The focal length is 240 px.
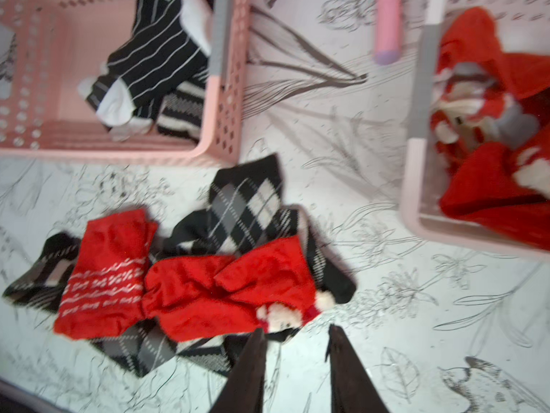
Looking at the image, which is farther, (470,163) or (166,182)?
(166,182)

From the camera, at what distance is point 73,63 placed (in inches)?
14.15

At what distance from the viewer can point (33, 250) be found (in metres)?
0.357

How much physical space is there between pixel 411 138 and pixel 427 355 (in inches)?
7.66

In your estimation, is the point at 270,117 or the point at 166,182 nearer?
the point at 270,117

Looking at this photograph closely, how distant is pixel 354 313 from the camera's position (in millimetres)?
243

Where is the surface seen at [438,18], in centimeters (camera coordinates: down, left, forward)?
(-12.5, -11.7, 16.2)

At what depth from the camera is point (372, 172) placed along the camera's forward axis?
0.247 m

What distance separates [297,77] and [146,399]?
1.269 feet

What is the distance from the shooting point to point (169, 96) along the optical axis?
308 mm

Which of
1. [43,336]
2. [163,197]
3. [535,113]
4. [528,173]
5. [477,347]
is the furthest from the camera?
[43,336]

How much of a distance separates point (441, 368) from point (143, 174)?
0.382 metres

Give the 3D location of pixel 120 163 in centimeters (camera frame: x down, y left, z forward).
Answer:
(-5.1, 19.5, 33.0)

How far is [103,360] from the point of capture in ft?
1.039

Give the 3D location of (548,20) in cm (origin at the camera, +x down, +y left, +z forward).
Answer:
(-15.6, -24.7, 19.6)

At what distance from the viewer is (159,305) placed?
0.246 metres

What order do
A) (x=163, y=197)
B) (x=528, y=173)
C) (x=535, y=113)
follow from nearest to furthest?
(x=528, y=173) < (x=535, y=113) < (x=163, y=197)

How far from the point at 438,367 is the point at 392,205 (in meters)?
0.149

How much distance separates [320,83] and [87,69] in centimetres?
32.0

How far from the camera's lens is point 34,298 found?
273 mm

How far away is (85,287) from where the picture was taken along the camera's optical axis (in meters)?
0.270

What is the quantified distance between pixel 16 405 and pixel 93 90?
38.0cm
